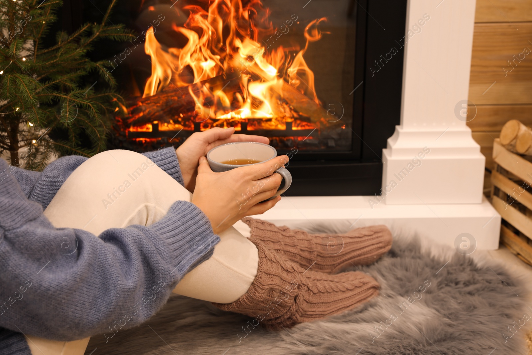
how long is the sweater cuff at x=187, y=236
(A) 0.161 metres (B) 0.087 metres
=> (B) 0.087 metres
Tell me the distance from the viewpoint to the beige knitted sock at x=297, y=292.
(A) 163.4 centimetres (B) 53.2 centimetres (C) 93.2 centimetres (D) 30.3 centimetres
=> (C) 93.2 centimetres
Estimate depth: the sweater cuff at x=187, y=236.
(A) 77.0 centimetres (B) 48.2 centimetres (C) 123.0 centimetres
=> (A) 77.0 centimetres
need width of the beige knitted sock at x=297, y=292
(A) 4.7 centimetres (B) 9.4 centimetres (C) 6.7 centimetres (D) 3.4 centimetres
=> (B) 9.4 centimetres
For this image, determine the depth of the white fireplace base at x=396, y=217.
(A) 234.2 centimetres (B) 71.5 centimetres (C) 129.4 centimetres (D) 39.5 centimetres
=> (C) 129.4 centimetres
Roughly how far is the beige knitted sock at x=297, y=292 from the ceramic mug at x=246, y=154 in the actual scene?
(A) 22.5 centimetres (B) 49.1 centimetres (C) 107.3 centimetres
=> (A) 22.5 centimetres
